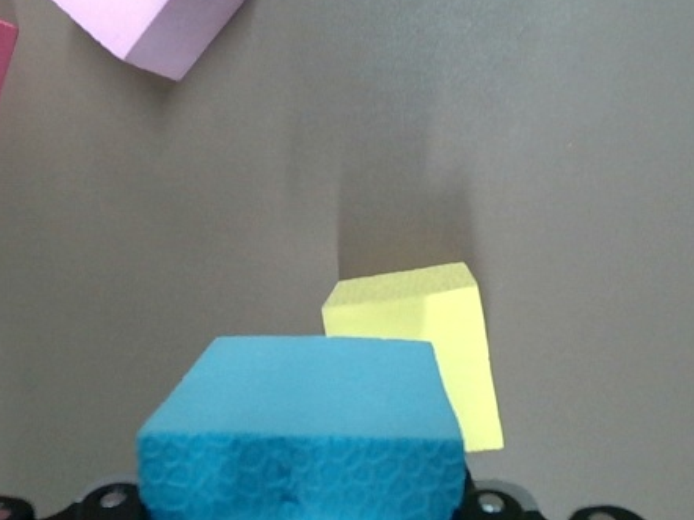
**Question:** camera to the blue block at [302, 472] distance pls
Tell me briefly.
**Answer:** Relative to the camera, the blue block at [302, 472] sits at a depth of 4.2 in.

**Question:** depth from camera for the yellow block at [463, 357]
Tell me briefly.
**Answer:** The depth of the yellow block at [463, 357] is 9.0 in.

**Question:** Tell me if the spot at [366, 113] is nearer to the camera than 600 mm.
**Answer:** yes

